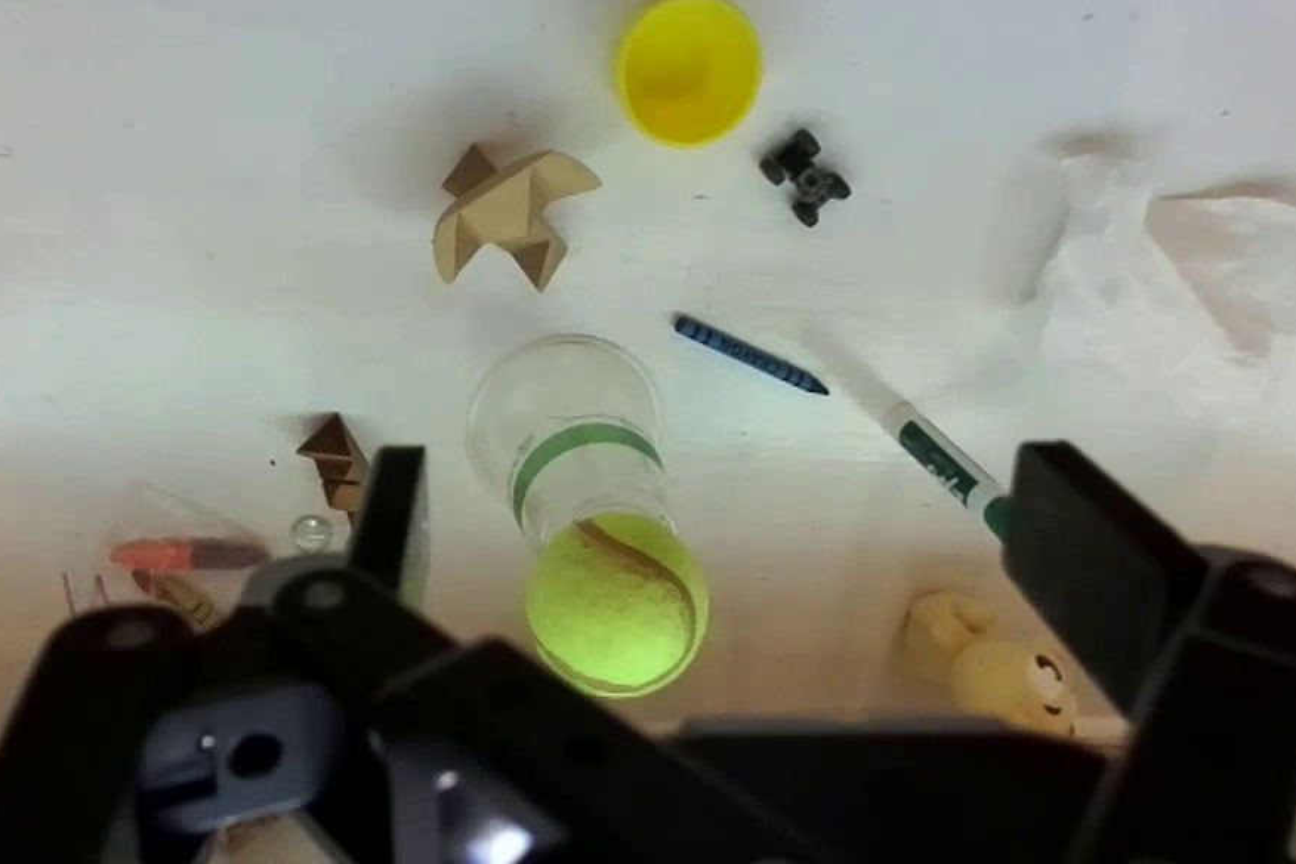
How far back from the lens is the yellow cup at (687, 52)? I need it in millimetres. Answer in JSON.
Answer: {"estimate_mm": 447}
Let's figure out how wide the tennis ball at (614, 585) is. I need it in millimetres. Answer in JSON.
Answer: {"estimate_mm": 60}
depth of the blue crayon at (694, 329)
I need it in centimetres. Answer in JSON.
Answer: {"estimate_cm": 49.6}
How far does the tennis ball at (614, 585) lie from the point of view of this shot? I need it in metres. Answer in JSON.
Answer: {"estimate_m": 0.360}
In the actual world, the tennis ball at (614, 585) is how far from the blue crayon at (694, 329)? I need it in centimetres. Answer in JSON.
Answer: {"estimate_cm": 16.8}
